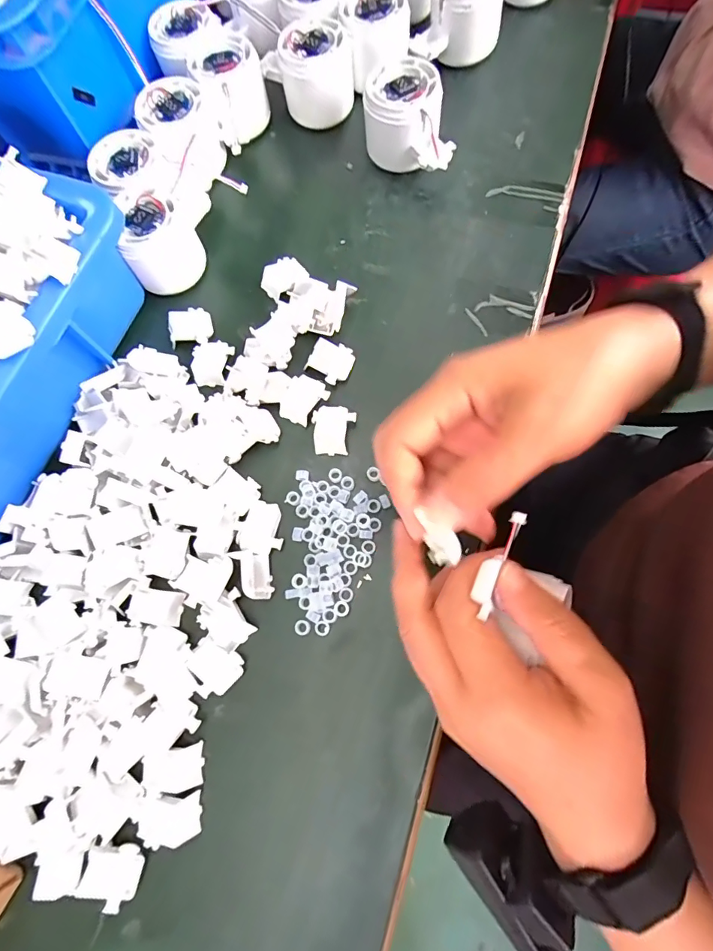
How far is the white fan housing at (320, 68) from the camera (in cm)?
37.6
